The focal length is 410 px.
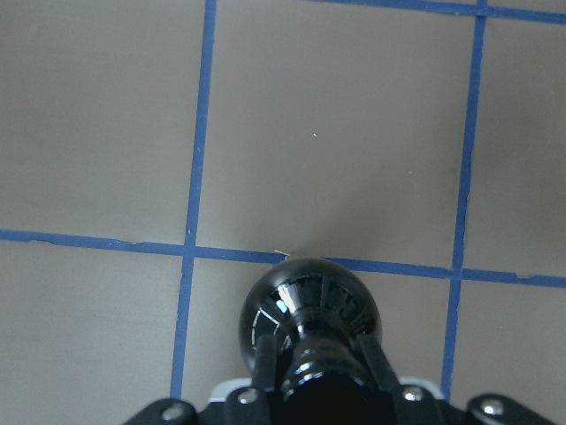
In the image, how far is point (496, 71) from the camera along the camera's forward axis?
37.1cm

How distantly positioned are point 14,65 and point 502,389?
53.1cm

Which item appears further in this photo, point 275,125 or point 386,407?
point 275,125

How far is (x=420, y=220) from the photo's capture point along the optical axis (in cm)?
37.0

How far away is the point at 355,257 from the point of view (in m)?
0.370

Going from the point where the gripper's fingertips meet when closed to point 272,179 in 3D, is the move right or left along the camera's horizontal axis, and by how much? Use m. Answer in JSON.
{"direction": "left", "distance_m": 0.025}

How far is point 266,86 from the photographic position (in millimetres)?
370

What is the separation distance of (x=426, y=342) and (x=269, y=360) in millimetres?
275

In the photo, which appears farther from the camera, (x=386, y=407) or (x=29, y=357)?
(x=29, y=357)

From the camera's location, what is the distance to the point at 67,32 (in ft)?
1.212

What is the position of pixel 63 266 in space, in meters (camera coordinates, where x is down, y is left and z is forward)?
(0.050, 0.202, 0.368)

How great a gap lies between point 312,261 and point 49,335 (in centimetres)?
28.6

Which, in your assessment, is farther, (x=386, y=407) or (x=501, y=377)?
(x=501, y=377)

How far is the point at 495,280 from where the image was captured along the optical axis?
1.215 feet

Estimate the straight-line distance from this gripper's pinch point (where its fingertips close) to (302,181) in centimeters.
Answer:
22.6

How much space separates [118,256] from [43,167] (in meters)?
0.105

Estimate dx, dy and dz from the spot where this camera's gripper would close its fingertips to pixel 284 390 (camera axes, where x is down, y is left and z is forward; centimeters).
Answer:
(-0.5, 1.3, -3.9)

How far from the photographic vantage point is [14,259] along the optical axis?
0.368 meters

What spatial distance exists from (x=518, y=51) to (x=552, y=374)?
0.968ft

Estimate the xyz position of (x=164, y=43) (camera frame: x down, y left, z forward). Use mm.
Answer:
(-152, 110, 370)

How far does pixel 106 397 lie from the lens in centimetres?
36.8

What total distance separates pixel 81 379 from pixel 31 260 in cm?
11.6

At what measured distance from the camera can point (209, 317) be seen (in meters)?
0.369

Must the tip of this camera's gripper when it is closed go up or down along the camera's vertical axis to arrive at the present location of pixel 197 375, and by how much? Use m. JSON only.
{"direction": "down", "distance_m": 0.089}

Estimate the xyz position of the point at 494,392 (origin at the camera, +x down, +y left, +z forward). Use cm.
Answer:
(16.6, -19.1, 37.5)
